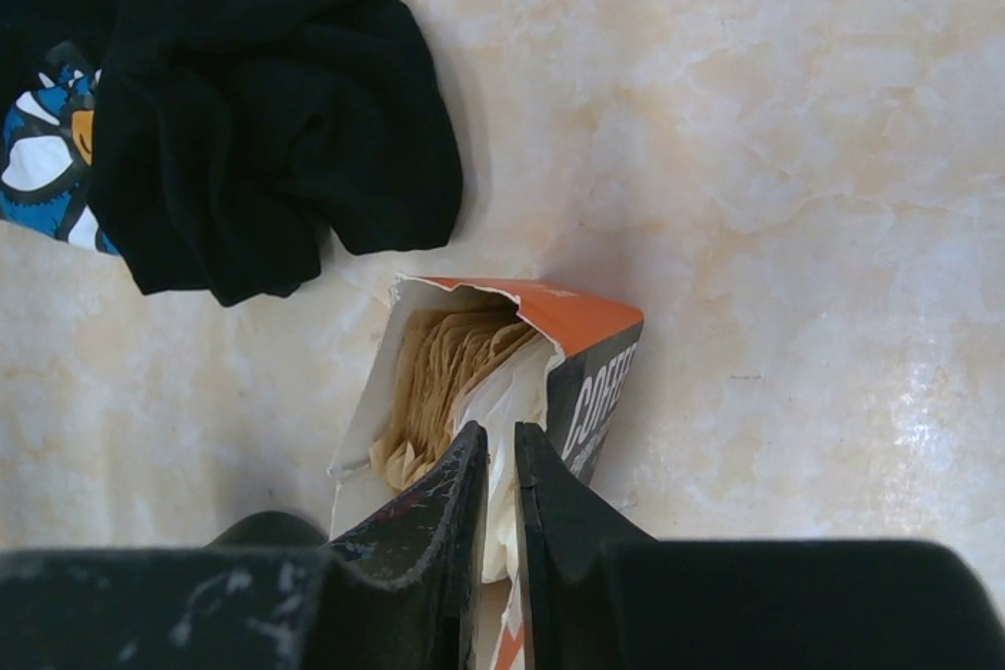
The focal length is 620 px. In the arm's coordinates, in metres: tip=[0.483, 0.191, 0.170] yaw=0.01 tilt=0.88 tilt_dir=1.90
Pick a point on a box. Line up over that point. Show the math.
Box: at (588, 386)
Going straight down, the gripper lands at: (614, 379)
Offset right in the image ≈ 0.010 m (as if seen from straight overhead; perspective puts the point's pixel left of the landing spot)
Offset up in the image ≈ 0.007 m
Image right, in the arm's axes = (cos(yaw), sin(yaw)) = (cos(0.01), sin(0.01)) = (1.000, 0.010)
Image up, in the arm's axes = (-sin(yaw), cos(yaw)) = (-0.010, 1.000)
Move = offset right × image right + offset up × image up = 0.010 × (1.000, 0.010) + 0.007 × (-0.010, 1.000) = (0.010, 0.007) m
New position = tip + move = (0.483, 0.191) + (0.010, 0.007) = (0.493, 0.198) m
Distance to move = √(0.010² + 0.007²) = 0.012 m
Lined up already (within 0.02 m)? 0.012 < 0.02, so yes
